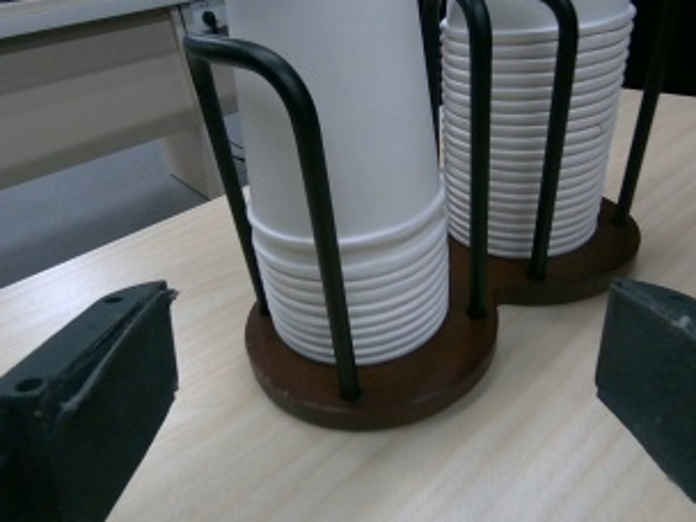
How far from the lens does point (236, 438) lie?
181 mm

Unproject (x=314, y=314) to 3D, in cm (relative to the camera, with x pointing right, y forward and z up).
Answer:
(-1.2, 17.7, -1.9)

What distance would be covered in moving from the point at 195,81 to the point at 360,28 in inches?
2.31

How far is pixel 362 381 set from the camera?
18.0 centimetres

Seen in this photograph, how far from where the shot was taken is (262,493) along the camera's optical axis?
161mm

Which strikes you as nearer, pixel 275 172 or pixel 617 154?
pixel 275 172

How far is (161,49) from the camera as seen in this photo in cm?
143.3

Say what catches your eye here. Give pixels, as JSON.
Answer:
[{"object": "wire holder", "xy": [378, 374]}]

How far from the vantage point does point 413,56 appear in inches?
5.86

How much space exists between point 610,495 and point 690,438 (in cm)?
9.0

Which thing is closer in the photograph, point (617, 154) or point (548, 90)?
point (548, 90)

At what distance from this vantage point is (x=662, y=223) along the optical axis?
263mm

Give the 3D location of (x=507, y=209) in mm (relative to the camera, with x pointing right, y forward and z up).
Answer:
(70, 220, 23)

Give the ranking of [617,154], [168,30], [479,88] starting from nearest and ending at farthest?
[479,88], [617,154], [168,30]

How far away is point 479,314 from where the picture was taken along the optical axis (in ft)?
0.66

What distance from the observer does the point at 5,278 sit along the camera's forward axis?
160.9 centimetres

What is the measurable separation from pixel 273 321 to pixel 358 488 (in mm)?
75

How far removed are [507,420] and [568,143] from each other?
11.3 centimetres
